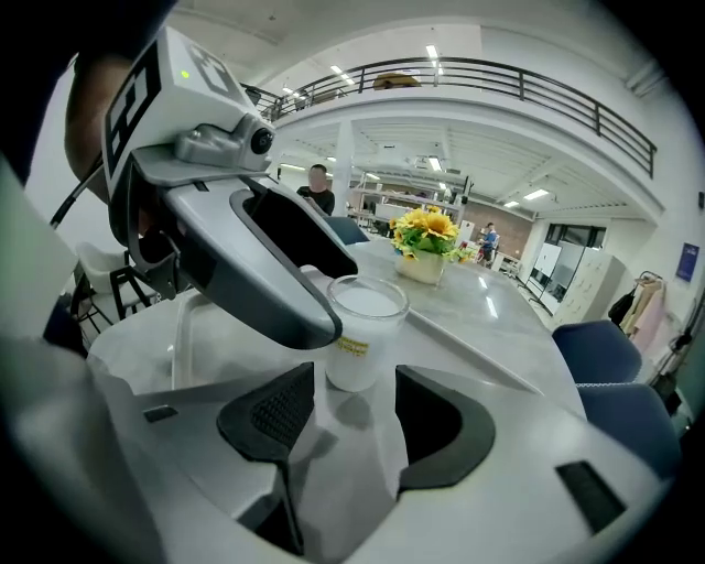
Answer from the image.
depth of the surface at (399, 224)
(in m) approximately 0.40 m
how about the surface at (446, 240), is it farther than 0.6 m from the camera no
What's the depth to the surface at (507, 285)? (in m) approximately 0.52 m
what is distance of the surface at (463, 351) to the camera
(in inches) approximately 6 in
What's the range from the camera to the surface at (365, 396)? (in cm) approximately 13 cm
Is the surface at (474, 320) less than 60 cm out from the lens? yes
